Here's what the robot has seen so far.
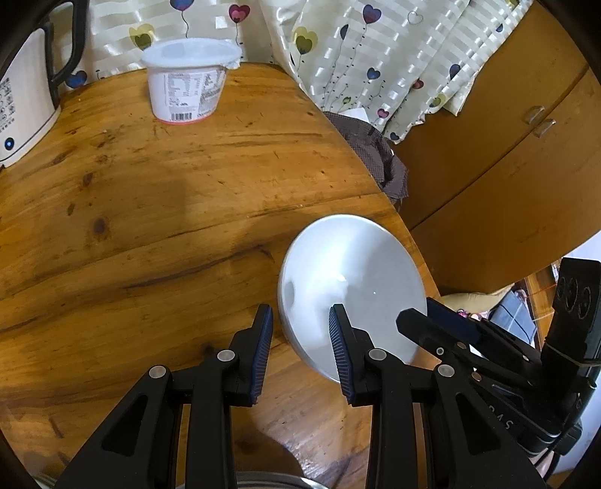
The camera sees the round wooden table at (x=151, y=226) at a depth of 0.162 m.
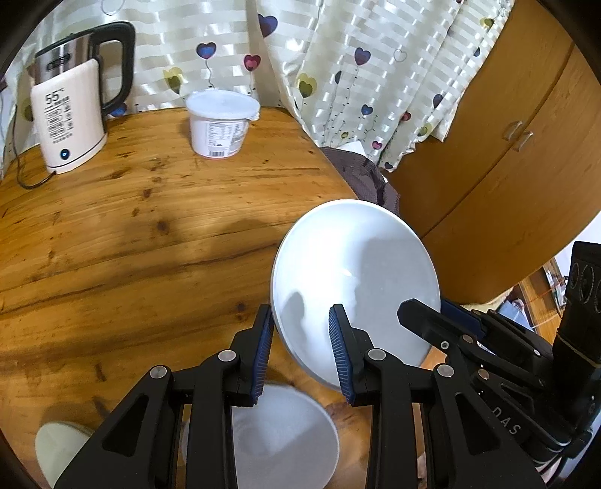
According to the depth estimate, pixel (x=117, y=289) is 0.189 m from the camera.
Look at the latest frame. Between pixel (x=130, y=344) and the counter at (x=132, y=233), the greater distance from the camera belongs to the counter at (x=132, y=233).
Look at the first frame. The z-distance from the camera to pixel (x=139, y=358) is 0.121 m.
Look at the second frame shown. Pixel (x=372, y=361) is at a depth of 0.073 m.
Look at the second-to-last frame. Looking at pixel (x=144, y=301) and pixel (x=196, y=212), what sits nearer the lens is pixel (x=144, y=301).
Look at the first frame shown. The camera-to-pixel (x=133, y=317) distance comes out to 0.131 m.
